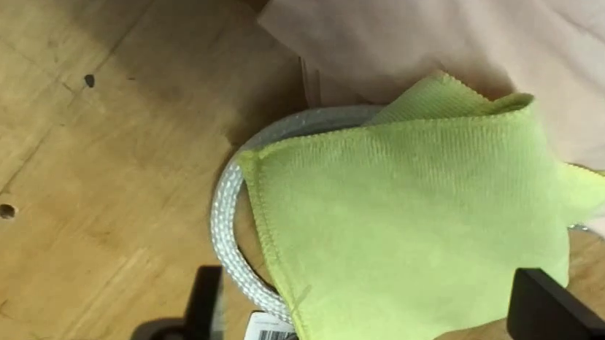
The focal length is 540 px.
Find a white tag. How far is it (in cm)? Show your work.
Location: (267, 330)
Edge pixels: (247, 329), (284, 339)
Apparent size = √((284 − 247)² + (339 − 329)²) = 38 px
Actual size ≈ 2.7 cm
Depth = focal length × actual size / apparent size = 540 × 2.7 / 38 = 38.4 cm
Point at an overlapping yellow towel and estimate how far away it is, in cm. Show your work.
Location: (426, 200)
Edge pixels: (276, 284), (554, 159)
Apparent size = √((554 − 276)² + (284 − 159)²) = 305 px
Actual size ≈ 14.7 cm
Depth = focal length × actual size / apparent size = 540 × 14.7 / 305 = 26.0 cm
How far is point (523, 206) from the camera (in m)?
0.25
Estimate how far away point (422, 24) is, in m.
0.23
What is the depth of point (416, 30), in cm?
23.2
